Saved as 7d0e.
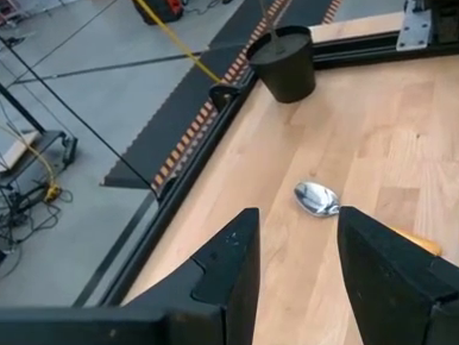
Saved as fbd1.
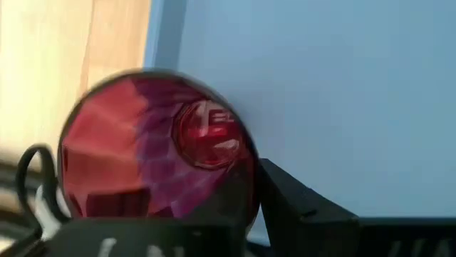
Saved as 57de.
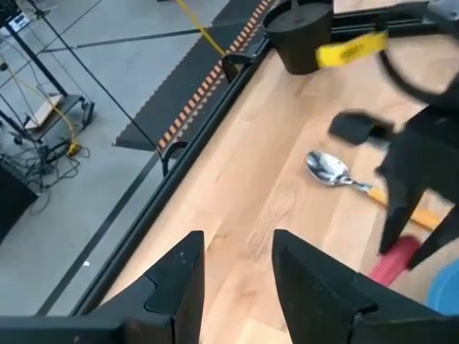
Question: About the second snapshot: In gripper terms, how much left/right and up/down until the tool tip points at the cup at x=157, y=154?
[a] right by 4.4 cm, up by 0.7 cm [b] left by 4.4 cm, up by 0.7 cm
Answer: b

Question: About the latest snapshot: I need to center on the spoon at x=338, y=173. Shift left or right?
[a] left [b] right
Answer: b

